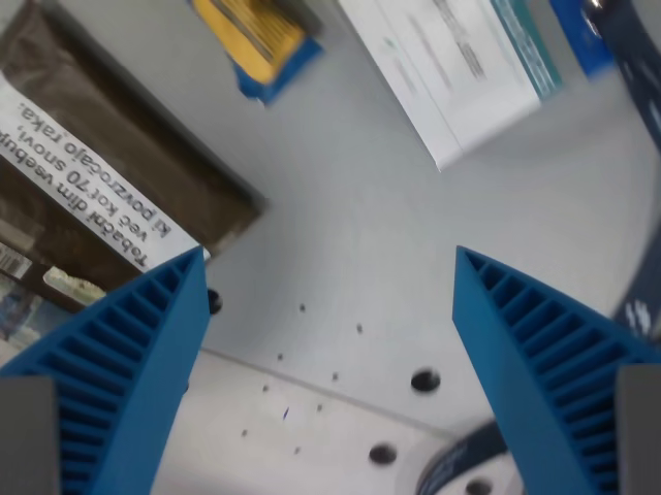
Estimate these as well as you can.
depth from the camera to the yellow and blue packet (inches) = 11
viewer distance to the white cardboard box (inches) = 12
